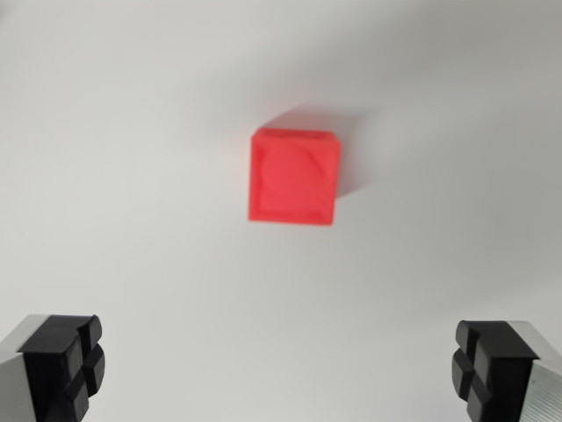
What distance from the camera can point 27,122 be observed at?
312 mm

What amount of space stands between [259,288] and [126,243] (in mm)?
106

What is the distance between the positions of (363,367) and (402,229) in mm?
122

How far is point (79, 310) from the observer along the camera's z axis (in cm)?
35.4

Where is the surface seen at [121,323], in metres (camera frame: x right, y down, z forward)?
(-0.133, 0.089, 0.358)

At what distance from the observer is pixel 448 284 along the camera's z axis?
345mm

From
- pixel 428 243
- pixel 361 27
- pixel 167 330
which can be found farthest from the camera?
pixel 167 330

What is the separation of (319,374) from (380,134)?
20.1 cm

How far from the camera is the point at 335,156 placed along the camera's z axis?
0.270 m

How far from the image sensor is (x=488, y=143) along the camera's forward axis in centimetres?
31.3

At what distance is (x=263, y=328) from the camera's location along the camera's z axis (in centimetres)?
35.8

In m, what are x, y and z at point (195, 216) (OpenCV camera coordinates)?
(-0.069, 0.003, 0.331)

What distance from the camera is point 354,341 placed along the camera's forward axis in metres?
0.360

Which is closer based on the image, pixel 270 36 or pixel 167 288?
pixel 270 36

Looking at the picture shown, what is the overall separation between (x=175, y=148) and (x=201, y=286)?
0.108 metres

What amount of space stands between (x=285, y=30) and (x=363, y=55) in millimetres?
54

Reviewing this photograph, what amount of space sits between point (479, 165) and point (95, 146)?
272 mm

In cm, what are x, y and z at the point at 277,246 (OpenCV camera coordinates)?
(-0.8, 2.6, 33.7)

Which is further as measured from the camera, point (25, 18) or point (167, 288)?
point (167, 288)

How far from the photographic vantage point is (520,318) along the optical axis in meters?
0.352

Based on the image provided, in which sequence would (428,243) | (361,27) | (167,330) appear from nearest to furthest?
1. (361,27)
2. (428,243)
3. (167,330)

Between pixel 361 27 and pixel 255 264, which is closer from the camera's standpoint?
pixel 361 27

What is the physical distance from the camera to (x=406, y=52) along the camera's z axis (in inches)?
11.63
